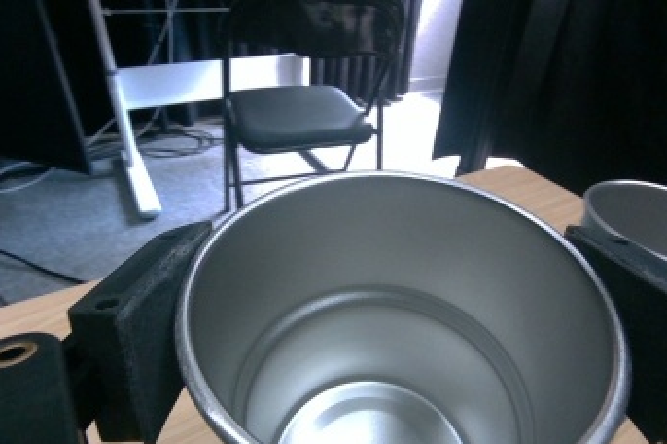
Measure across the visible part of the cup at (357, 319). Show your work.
Actual size ≈ 7.4 cm
Edges: (175, 319), (617, 319)
Apparent size = 617 - 175 = 442 px
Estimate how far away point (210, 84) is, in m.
1.71
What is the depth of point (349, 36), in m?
1.00
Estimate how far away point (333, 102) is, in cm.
126.5
